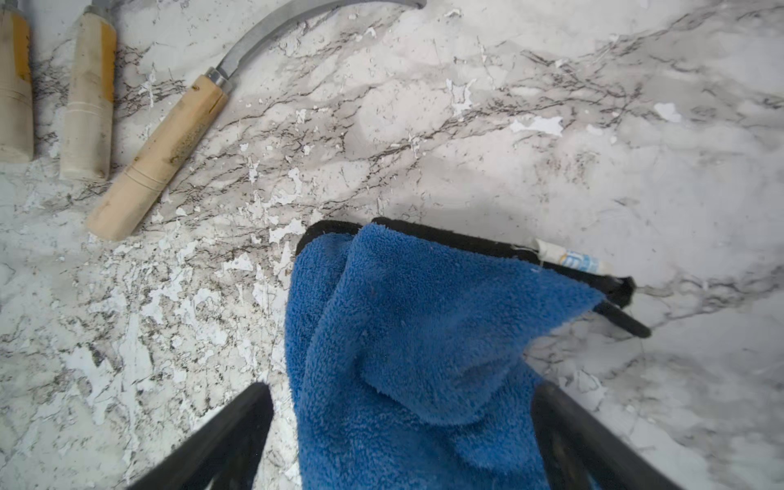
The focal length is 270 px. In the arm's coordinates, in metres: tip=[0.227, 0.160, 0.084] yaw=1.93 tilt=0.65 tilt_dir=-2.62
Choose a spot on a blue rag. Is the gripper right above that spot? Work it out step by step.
Blue rag: at (415, 319)
Spot straight below the gripper: (403, 373)
Gap right in the image ≈ 0.005 m
Gap up in the image ≈ 0.023 m
Image right, in the arm's axes = (cos(yaw), sin(yaw)) = (cos(1.93), sin(1.93)) = (-0.352, 0.936)
Image up, in the arm's axes = (-sin(yaw), cos(yaw)) = (-0.936, -0.352)
Move = gap right × image right + gap up × image up = 0.005 × (-0.352, 0.936) + 0.023 × (-0.936, -0.352) = (-0.023, -0.003) m
New position = tip + move = (0.227, 0.160) + (-0.023, -0.003) = (0.204, 0.157) m
Length of the move = √((-0.023)² + (-0.003)²) = 0.023 m
Lined up (within 0.02 m)? 0.023 ≥ 0.02, so no
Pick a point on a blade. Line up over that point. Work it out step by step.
Blade: at (262, 33)
Spot straight below the gripper: (403, 373)
Gap right in the image ≈ -0.111 m
Gap up in the image ≈ 0.216 m
Image right, in the arm's axes = (cos(yaw), sin(yaw)) = (cos(1.93), sin(1.93)) = (-0.352, 0.936)
Image up, in the arm's axes = (-sin(yaw), cos(yaw)) = (-0.936, -0.352)
Move = gap right × image right + gap up × image up = -0.111 × (-0.352, 0.936) + 0.216 × (-0.936, -0.352) = (-0.163, -0.180) m
New position = tip + move = (0.227, 0.160) + (-0.163, -0.180) = (0.064, -0.020) m
Length of the move = √((-0.163)² + (-0.180)²) = 0.243 m
Already lined up (within 0.02 m)? 0.243 ≥ 0.02, so no
